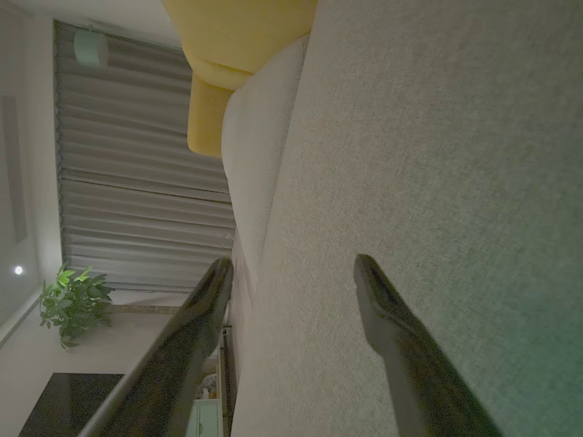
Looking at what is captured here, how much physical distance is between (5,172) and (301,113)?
3.874 metres

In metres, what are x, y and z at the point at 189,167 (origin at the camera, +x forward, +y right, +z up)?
(3.731, -1.249, 0.617)

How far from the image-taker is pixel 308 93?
1.115 feet

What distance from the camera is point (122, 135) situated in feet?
11.387

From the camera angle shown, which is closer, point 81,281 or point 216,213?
point 81,281

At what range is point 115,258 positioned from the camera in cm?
385.7

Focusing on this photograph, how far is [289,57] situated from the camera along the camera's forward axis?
634 millimetres

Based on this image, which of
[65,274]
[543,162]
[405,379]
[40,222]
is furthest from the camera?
[40,222]

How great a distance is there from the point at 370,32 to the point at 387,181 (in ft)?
0.384

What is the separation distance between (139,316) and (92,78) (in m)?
2.742

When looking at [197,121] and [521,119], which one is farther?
[197,121]

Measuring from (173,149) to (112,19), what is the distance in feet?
4.735

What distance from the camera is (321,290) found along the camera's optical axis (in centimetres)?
22.5

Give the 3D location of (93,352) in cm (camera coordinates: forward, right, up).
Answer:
(292.8, -203.6, -137.6)

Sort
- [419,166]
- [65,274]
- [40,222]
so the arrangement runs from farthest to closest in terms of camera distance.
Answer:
1. [40,222]
2. [65,274]
3. [419,166]

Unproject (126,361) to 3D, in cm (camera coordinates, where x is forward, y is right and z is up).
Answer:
(290.1, -167.8, -145.3)

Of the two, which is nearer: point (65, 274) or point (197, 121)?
point (197, 121)

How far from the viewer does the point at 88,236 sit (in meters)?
3.700

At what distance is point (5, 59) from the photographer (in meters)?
2.768

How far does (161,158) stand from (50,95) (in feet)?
4.074

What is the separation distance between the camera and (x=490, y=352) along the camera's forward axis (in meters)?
0.109

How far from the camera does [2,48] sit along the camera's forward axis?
271.8cm

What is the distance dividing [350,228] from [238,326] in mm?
2965
